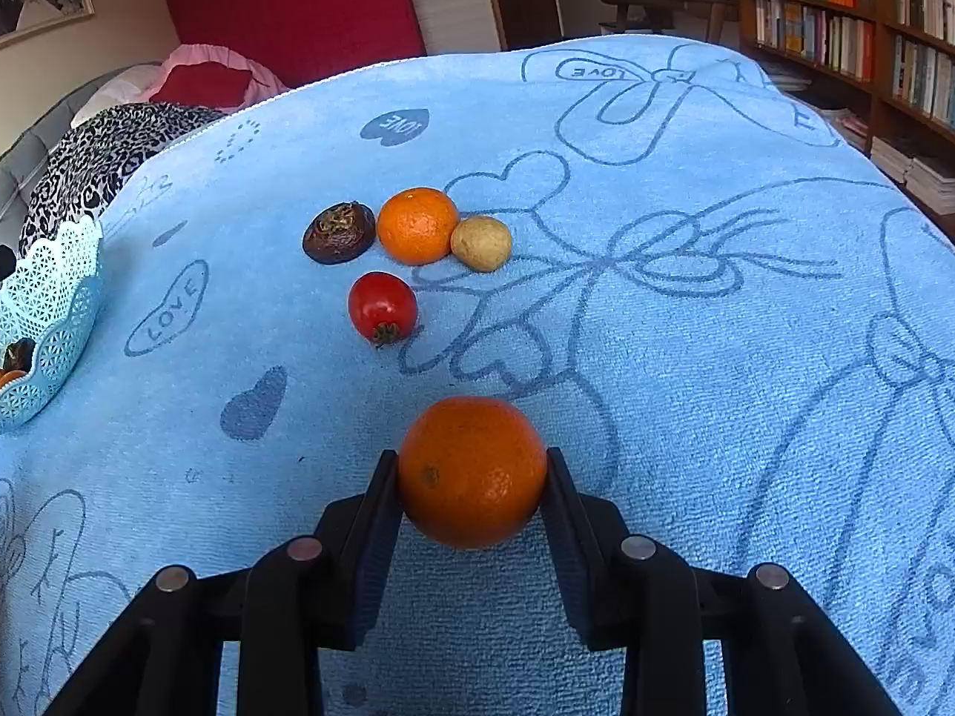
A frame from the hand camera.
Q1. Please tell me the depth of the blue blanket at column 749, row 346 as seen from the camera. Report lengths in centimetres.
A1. About 14.6 centimetres.

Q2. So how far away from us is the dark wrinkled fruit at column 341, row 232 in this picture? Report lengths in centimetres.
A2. Around 22.4 centimetres.

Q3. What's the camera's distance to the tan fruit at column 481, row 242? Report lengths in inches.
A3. Somewhere near 7.6 inches.

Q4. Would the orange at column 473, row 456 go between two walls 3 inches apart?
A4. yep

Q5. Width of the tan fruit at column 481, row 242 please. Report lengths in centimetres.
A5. Maybe 2.7 centimetres.

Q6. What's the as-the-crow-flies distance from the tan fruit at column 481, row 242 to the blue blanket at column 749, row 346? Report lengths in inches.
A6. I'd say 4.6 inches.

